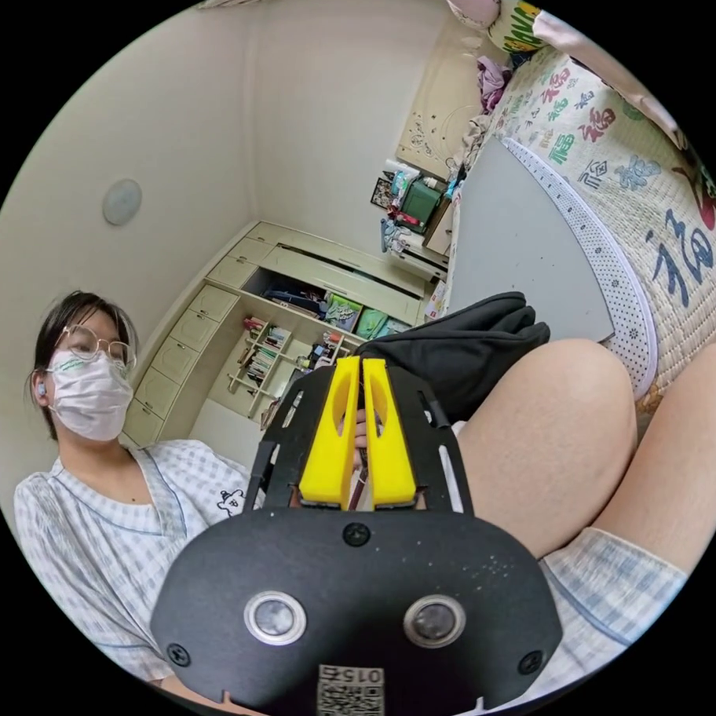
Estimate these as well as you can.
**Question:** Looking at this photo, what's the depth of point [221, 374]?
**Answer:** 2.384 m

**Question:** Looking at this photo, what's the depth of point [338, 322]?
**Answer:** 2.322 m

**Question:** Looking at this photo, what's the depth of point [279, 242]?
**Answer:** 2.536 m

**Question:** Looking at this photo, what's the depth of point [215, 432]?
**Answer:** 2.145 m

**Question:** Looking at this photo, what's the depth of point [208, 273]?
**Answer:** 2.176 m

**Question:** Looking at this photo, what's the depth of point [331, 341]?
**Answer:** 2.297 m

